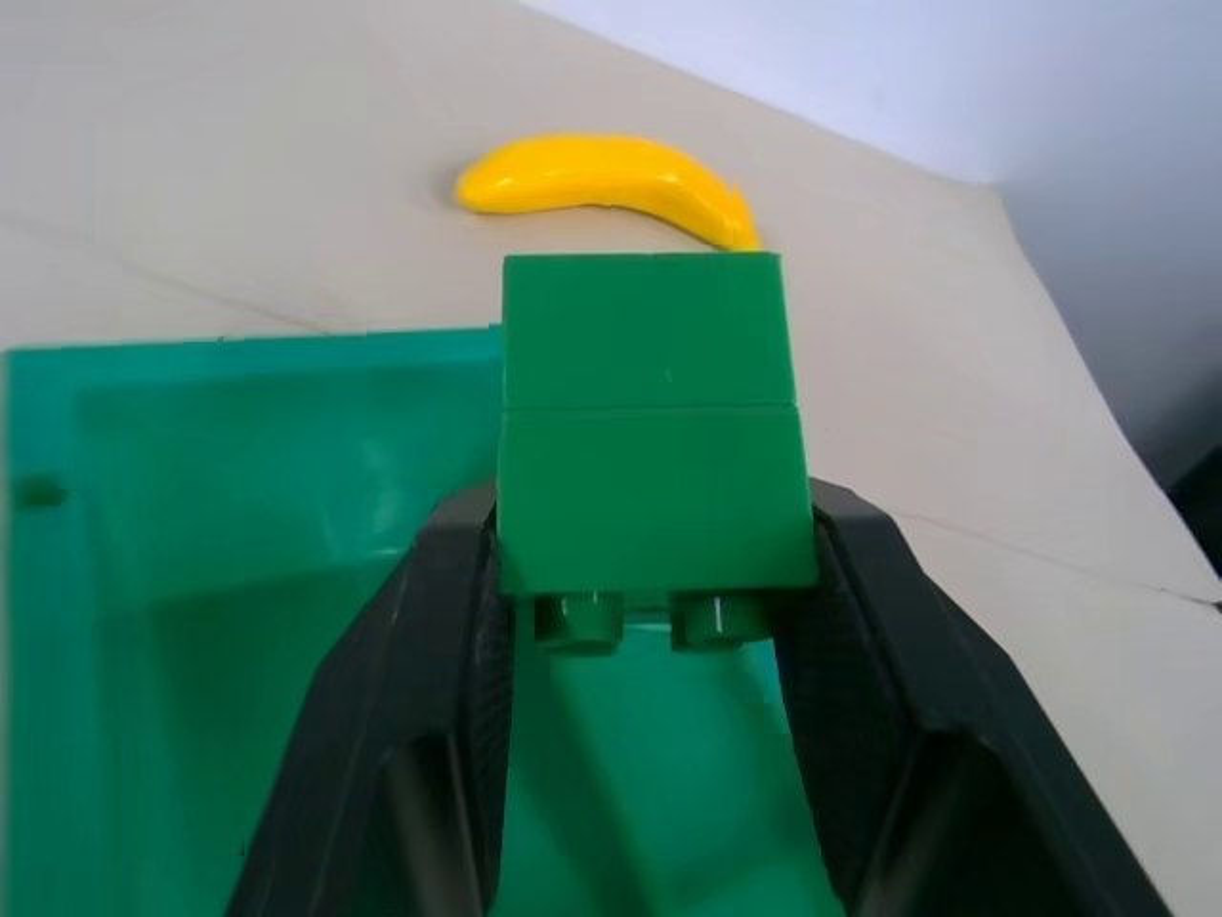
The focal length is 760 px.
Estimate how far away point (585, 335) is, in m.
0.086
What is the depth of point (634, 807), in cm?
18.0
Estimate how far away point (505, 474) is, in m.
0.080
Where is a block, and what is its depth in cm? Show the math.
Position in the image: (604, 329)
Endpoints: (505, 333), (786, 328)
Apparent size = √((786 - 505)² + (333 - 328)²) = 281 px
Physical size ≈ 3.2 cm
Distance from the camera = focal length · physical size / apparent size = 760 · 3.2 / 281 = 8.7 cm
